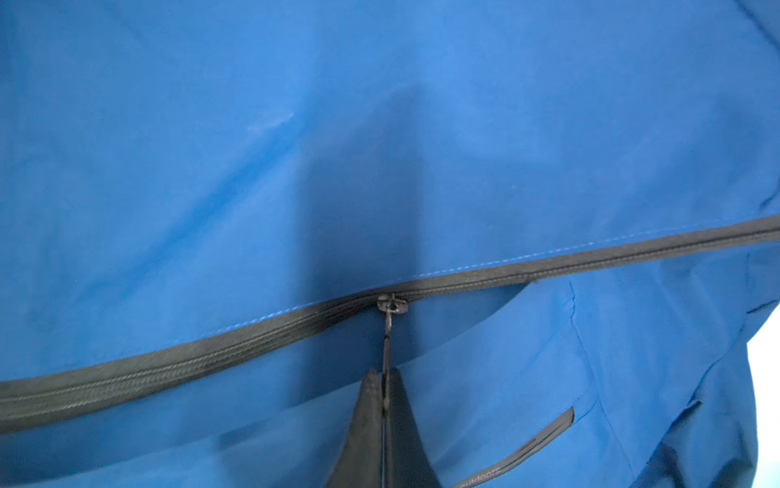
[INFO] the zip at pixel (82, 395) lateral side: left
